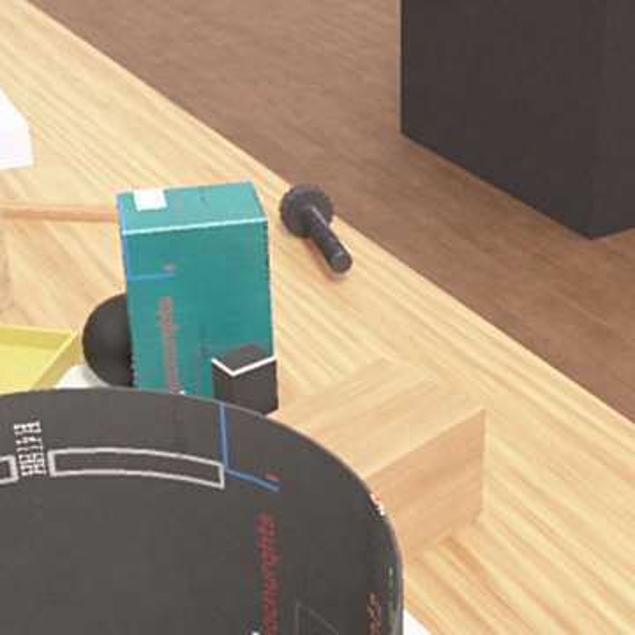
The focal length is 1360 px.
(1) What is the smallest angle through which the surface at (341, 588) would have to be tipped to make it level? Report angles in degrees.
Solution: 89
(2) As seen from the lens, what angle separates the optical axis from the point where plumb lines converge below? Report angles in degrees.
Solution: 62
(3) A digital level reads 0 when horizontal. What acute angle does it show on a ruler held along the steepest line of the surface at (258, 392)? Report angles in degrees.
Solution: 90
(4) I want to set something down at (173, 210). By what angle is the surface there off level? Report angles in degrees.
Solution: 0
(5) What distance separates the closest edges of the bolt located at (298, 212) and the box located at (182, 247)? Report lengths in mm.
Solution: 105
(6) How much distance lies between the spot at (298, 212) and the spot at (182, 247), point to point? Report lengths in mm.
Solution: 224
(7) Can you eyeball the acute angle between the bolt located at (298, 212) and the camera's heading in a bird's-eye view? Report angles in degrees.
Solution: 15
